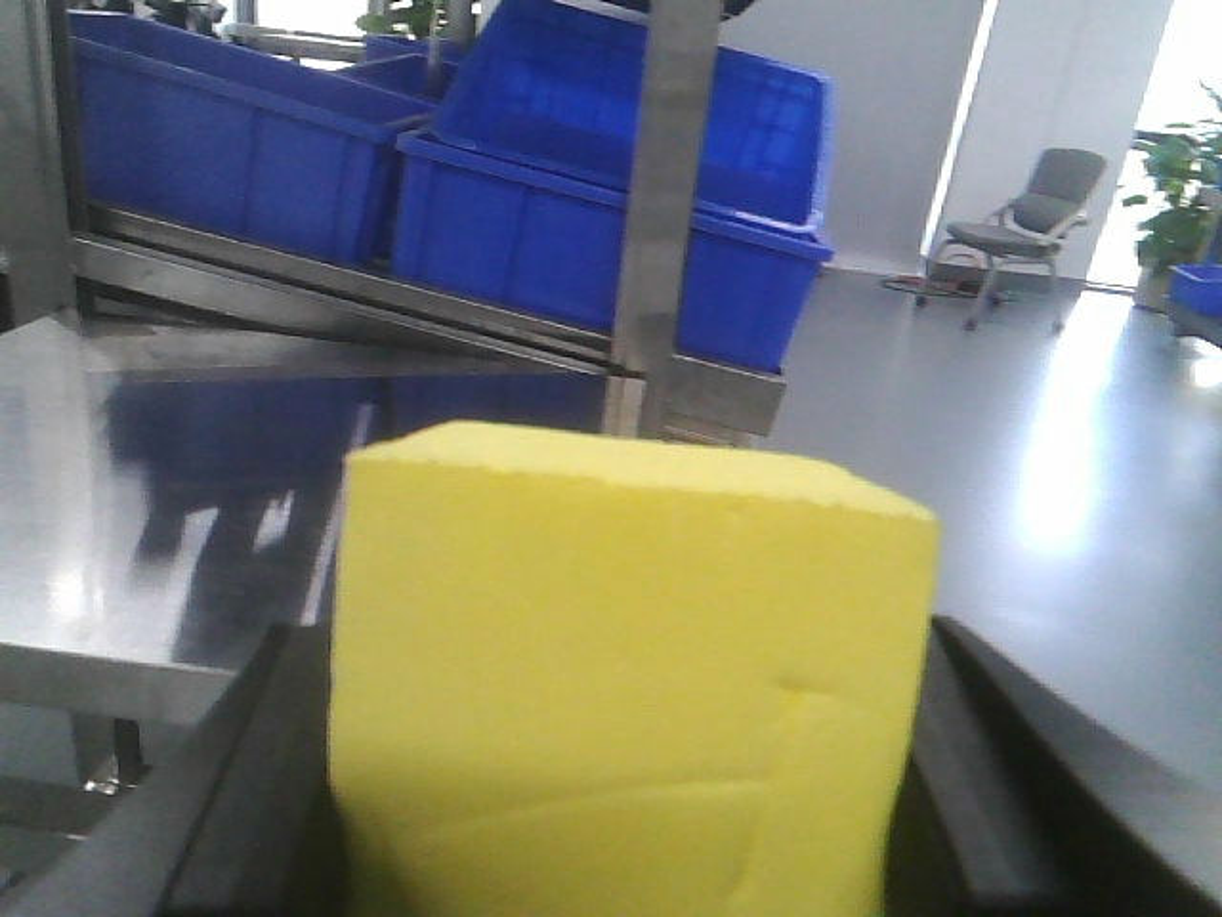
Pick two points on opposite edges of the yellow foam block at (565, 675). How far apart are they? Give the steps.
Physical size ≈ 5.2 cm
Opposite edges: (330, 665), (919, 691)
Size in the image = √((919 − 330)² + (691 − 665)²) = 590 px
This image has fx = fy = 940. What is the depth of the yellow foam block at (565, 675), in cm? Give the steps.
Distance = focal length × physical size ÷ size in the image = 940 × 5.2 ÷ 590 = 8.3 cm
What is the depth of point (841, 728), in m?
0.082
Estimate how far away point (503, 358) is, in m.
1.001
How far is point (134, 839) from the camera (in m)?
0.073
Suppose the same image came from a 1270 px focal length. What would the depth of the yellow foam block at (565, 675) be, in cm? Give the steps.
Distance = focal length × physical size ÷ size in the image = 1270 × 5.2 ÷ 590 = 11.2 cm
